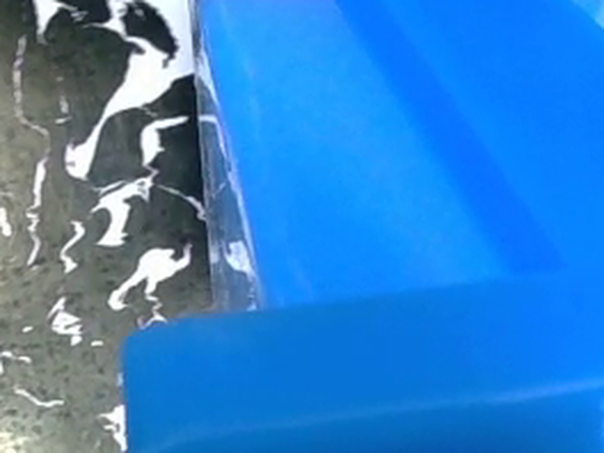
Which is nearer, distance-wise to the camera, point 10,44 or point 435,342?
point 435,342

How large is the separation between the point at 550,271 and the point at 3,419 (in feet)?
0.633

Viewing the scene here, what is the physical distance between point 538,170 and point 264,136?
0.096ft

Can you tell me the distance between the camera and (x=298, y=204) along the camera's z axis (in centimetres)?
8.0

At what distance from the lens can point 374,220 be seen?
77 mm

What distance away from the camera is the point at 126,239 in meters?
0.210

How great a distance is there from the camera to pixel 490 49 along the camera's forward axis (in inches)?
3.61

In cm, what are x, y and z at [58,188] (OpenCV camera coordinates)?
(-5.4, -0.8, 19.8)

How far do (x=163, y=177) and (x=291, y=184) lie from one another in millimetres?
126

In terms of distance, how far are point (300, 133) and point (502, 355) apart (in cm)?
4.1

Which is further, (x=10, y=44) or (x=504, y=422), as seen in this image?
(x=10, y=44)

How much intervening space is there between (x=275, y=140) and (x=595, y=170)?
3.2 centimetres

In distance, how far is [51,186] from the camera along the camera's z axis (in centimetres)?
19.7

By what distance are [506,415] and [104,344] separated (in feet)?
0.596

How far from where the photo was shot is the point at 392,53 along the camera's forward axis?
0.099 metres

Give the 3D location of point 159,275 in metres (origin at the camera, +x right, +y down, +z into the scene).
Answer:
(-0.035, 0.012, 0.218)

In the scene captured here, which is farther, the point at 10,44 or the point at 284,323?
the point at 10,44

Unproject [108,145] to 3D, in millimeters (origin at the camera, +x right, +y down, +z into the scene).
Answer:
(-43, -18, 197)

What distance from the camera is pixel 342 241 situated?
7.5 centimetres

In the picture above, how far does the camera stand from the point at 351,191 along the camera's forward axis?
0.081 metres

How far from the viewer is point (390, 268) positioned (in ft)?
0.234
